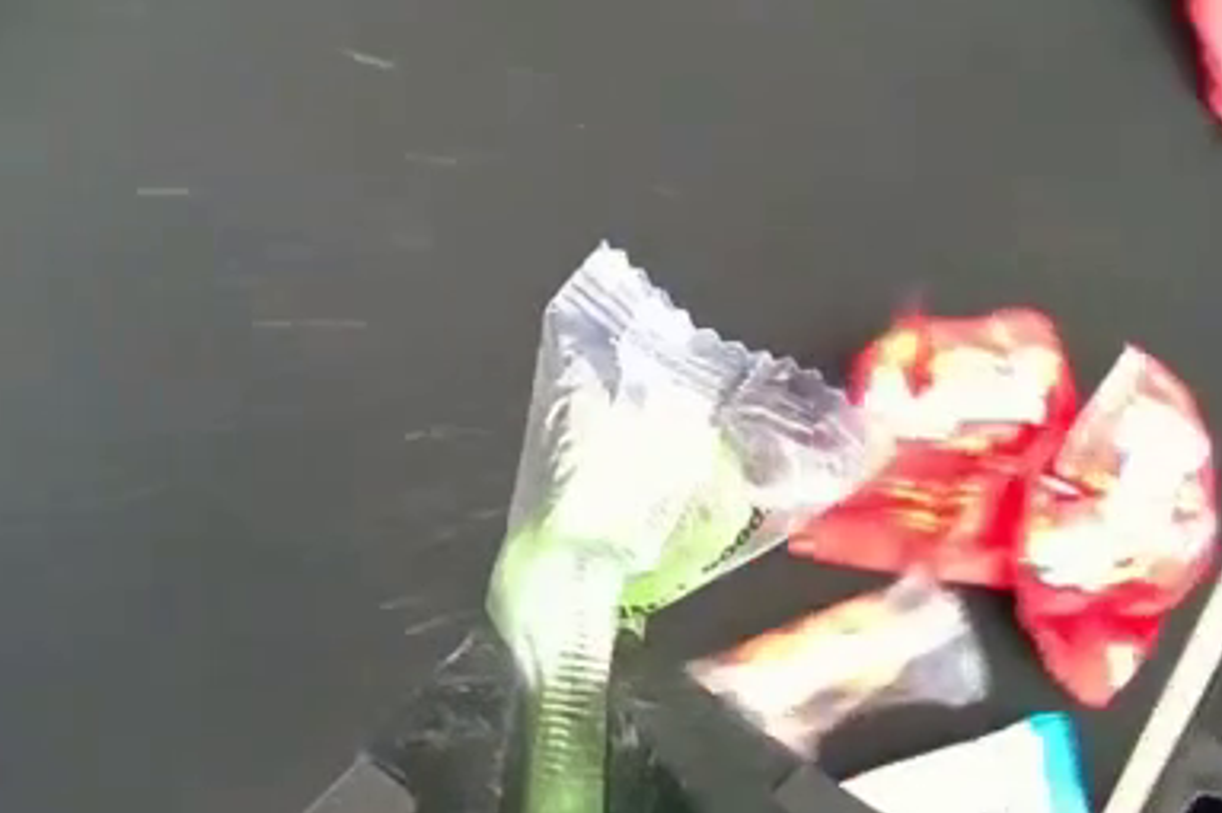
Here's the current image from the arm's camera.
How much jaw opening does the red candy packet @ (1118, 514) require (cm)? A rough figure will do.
5 centimeters

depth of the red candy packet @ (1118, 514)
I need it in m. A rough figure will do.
0.26 meters

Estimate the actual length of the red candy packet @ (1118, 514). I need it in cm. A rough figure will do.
7 centimeters

